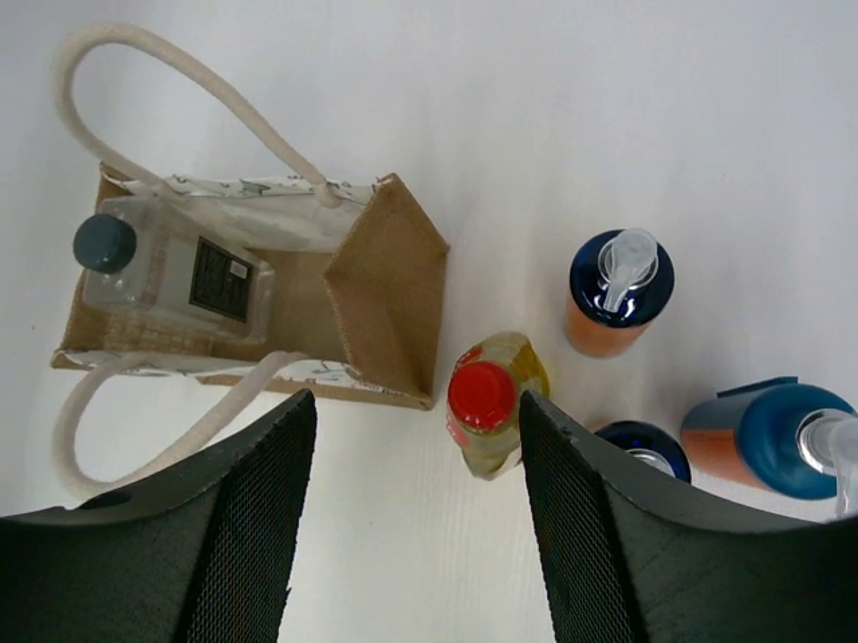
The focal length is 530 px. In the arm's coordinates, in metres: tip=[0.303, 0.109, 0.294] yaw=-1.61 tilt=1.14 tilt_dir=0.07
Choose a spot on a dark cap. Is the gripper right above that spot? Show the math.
Dark cap: at (105, 240)
Where the gripper would land: (461, 418)
Offset right in the image: about -0.217 m
Offset up in the image: about 0.110 m
Image right, in the arm's axes = (cos(yaw), sin(yaw)) = (cos(-1.61), sin(-1.61)) = (-0.039, -0.999)
Image up, in the arm's axes = (-sin(yaw), cos(yaw)) = (0.999, -0.039)
Move = offset right * image right + offset up * image up = -0.217 * (-0.039, -0.999) + 0.110 * (0.999, -0.039) = (0.118, 0.212) m
Goal = tip + move = (0.303, 0.109) + (0.118, 0.212) = (0.421, 0.321) m
Length of the move = sqrt(0.118^2 + 0.212^2) = 0.243 m
Lined up (within 0.02 m)? 0.243 >= 0.02, so no
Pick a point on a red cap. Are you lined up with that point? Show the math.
Red cap: at (480, 394)
Where the gripper would land: (461, 418)
Offset right in the image: about 0.010 m
Offset up in the image: about 0.009 m
Image right, in the arm's axes = (cos(yaw), sin(yaw)) = (cos(-1.61), sin(-1.61)) = (-0.039, -0.999)
Image up, in the arm's axes = (-sin(yaw), cos(yaw)) = (0.999, -0.039)
Move = offset right * image right + offset up * image up = 0.010 * (-0.039, -0.999) + 0.009 * (0.999, -0.039) = (0.009, -0.010) m
Goal = tip + move = (0.303, 0.109) + (0.009, -0.010) = (0.312, 0.099) m
Length of the move = sqrt(0.009^2 + (-0.010)^2) = 0.013 m
Lined up (within 0.02 m)? 0.013 < 0.02, so yes
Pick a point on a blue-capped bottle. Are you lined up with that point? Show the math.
Blue-capped bottle: at (621, 273)
Where the gripper would land: (461, 418)
Offset right in the image: about 0.073 m
Offset up in the image: about 0.067 m
Image right, in the arm's axes = (cos(yaw), sin(yaw)) = (cos(-1.61), sin(-1.61)) = (-0.039, -0.999)
Image up, in the arm's axes = (-sin(yaw), cos(yaw)) = (0.999, -0.039)
Move = offset right * image right + offset up * image up = 0.073 * (-0.039, -0.999) + 0.067 * (0.999, -0.039) = (0.064, -0.076) m
Goal = tip + move = (0.303, 0.109) + (0.064, -0.076) = (0.367, 0.033) m
Length of the move = sqrt(0.064^2 + (-0.076)^2) = 0.099 m
Lined up (within 0.02 m)? 0.099 >= 0.02, so no
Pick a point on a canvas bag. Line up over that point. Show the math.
Canvas bag: at (355, 253)
Where the gripper would land: (461, 418)
Offset right in the image: about -0.072 m
Offset up in the image: about 0.104 m
Image right, in the arm's axes = (cos(yaw), sin(yaw)) = (cos(-1.61), sin(-1.61)) = (-0.039, -0.999)
Image up, in the arm's axes = (-sin(yaw), cos(yaw)) = (0.999, -0.039)
Move = offset right * image right + offset up * image up = -0.072 * (-0.039, -0.999) + 0.104 * (0.999, -0.039) = (0.107, 0.068) m
Goal = tip + move = (0.303, 0.109) + (0.107, 0.068) = (0.410, 0.177) m
Length of the move = sqrt(0.107^2 + 0.068^2) = 0.127 m
Lined up before the move (within 0.02 m)? 0.127 >= 0.02, so no
